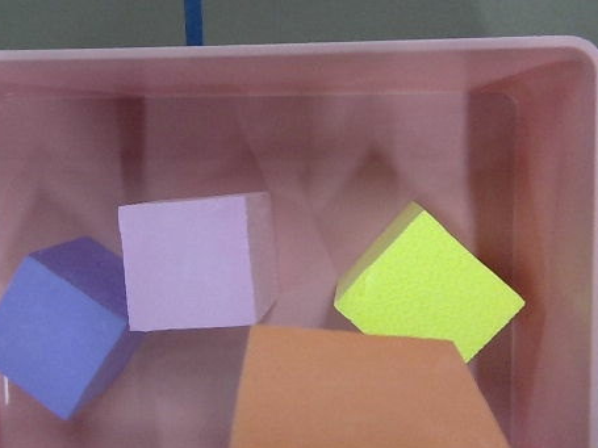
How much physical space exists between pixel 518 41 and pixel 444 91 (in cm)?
9.9

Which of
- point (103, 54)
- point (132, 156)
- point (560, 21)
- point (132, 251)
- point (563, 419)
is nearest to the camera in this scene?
point (103, 54)

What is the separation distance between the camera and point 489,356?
337mm

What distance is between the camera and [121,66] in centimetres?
25.9

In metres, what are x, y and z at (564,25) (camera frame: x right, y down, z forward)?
(0.140, -0.105, 0.314)

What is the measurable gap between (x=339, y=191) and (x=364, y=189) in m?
0.01

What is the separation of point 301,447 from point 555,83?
207mm

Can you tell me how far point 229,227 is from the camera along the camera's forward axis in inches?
11.17

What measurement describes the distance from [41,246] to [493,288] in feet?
0.85

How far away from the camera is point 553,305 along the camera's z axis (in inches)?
10.83

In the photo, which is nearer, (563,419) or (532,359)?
(563,419)

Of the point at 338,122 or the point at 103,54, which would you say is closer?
the point at 103,54

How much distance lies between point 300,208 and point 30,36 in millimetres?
190

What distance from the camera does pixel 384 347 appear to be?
0.17 meters

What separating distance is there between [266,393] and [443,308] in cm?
15.4

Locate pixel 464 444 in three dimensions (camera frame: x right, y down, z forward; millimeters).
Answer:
(33, 44, 123)

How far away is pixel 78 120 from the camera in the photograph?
1.153 ft

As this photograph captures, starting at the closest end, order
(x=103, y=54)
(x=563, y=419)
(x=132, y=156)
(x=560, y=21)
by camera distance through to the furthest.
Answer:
(x=103, y=54) < (x=563, y=419) < (x=560, y=21) < (x=132, y=156)

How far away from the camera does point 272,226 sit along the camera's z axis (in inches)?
13.40

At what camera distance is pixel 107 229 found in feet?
1.17

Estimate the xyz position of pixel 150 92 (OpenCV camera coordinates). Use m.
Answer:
(-0.083, -0.074, 0.336)

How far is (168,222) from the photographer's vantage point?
28.7 cm

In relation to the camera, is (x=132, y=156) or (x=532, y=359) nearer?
(x=532, y=359)
